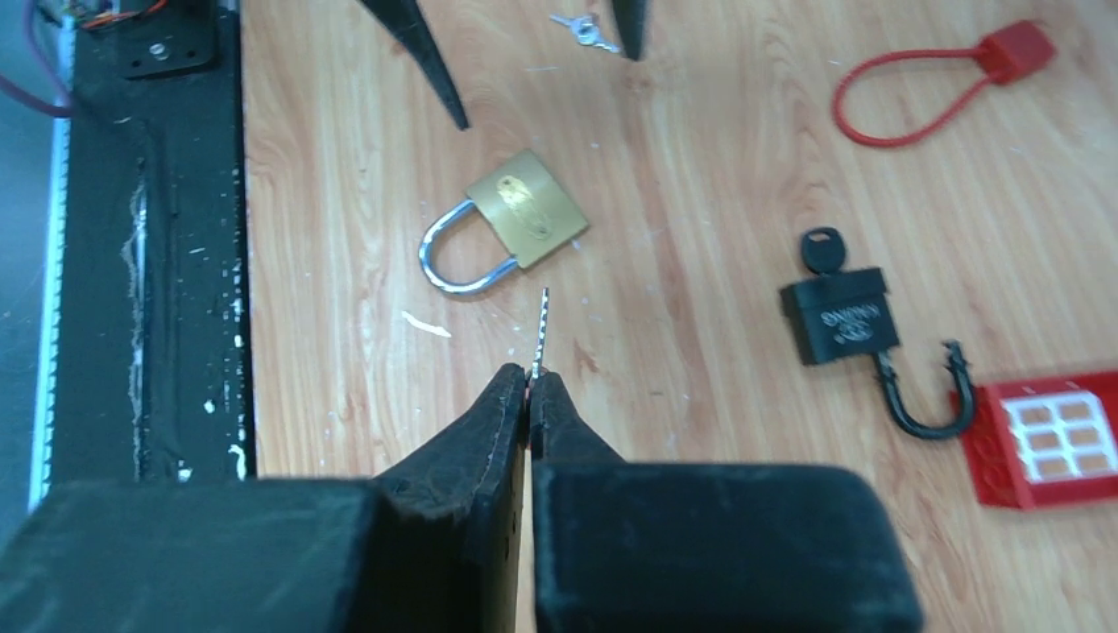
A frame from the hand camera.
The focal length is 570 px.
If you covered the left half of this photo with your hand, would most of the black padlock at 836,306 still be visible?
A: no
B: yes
B
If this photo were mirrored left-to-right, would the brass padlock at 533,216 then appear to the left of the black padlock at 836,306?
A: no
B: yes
A
